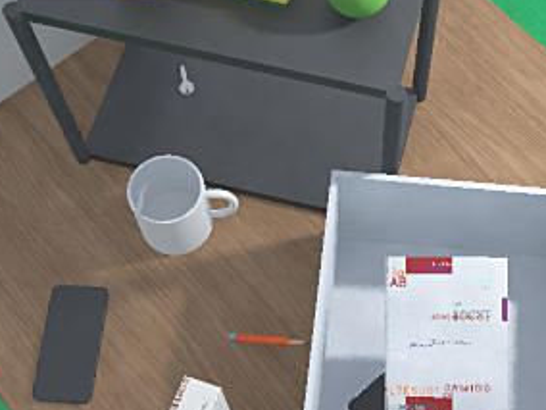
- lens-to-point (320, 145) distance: 1.29 meters
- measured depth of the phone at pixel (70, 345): 1.20 meters
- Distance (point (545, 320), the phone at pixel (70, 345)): 0.57 meters
